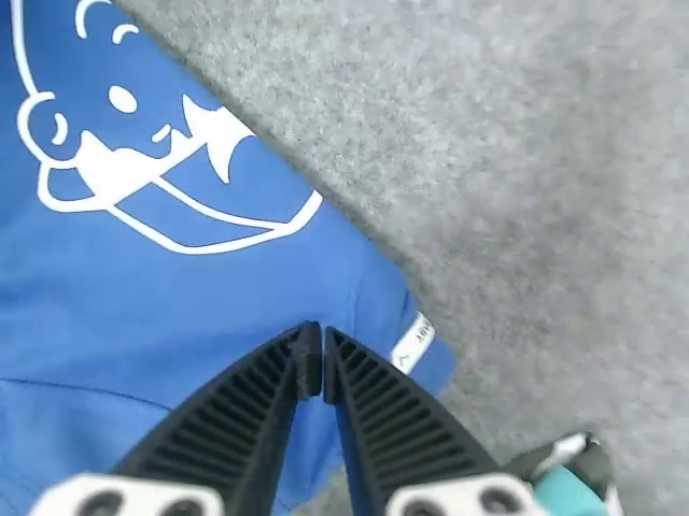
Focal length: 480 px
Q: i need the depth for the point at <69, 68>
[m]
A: 0.189m.
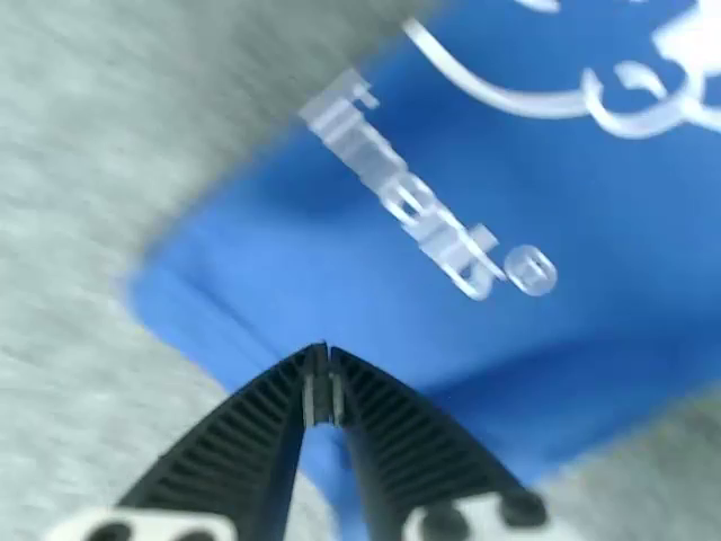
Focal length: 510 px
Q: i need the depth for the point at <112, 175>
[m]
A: 0.159m.
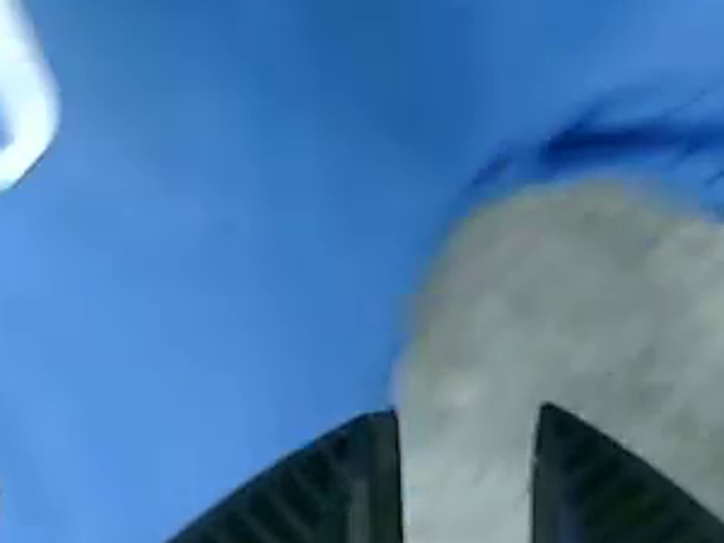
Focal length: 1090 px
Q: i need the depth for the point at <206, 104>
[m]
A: 0.171m.
